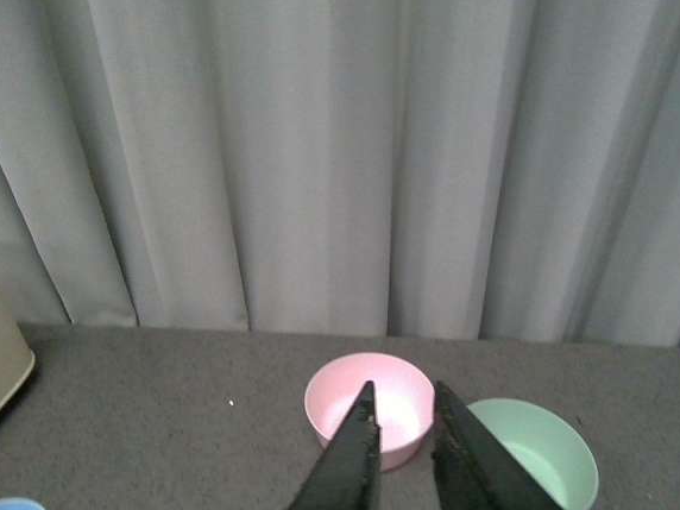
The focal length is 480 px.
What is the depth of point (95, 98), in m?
0.46
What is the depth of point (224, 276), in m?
0.55
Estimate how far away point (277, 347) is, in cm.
56.9
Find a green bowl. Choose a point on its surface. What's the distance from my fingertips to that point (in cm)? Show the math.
Where the fingertips would meet: at (392, 393), depth: about 10.0 cm
Green bowl: at (535, 435), depth: about 42.1 cm
Forward = object depth - fingertip depth = 42.1 - 10.0 = 32.1 cm
Right of the fingertips: about 15.3 cm
Down from the fingertips: about 11.0 cm
Total distance = sqrt(forward^2 + right^2 + down^2) = sqrt(32.1^2 + 15.3^2 + 11.0^2) = 37.2 cm
